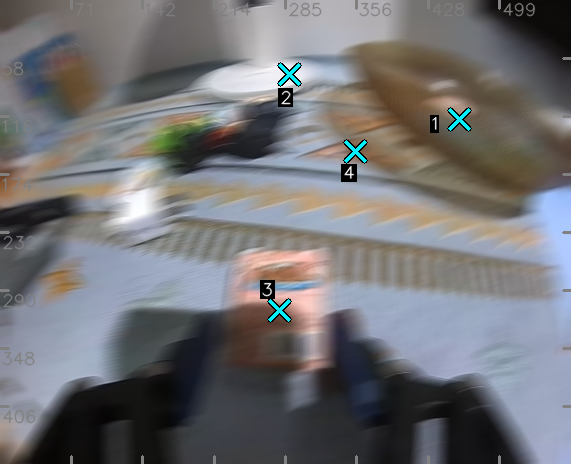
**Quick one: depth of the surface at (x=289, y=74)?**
Roughly 30.8 cm.

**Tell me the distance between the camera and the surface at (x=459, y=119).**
Approximately 12.1 cm.

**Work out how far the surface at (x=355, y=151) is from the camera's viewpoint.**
That's 21.7 cm.

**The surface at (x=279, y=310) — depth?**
Estimated at 10.9 cm.

